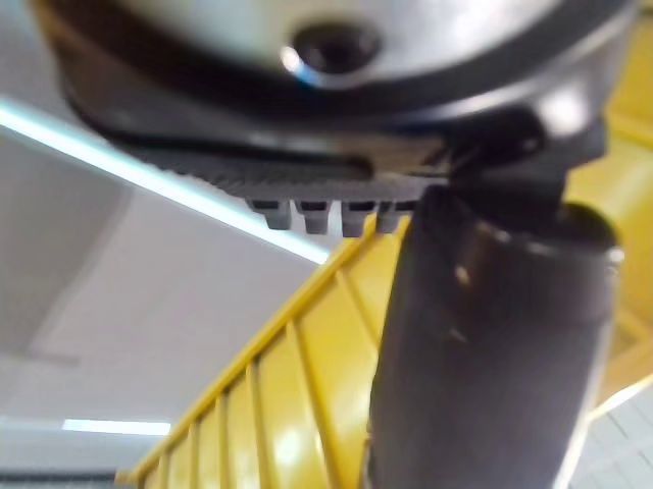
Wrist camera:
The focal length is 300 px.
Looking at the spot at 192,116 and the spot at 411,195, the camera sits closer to the spot at 192,116.
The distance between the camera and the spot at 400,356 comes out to 6 centimetres.
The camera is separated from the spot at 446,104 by 4 centimetres.
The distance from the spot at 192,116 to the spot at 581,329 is 6 centimetres.
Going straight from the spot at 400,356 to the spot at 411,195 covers 4 centimetres.
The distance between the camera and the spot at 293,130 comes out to 5 centimetres.
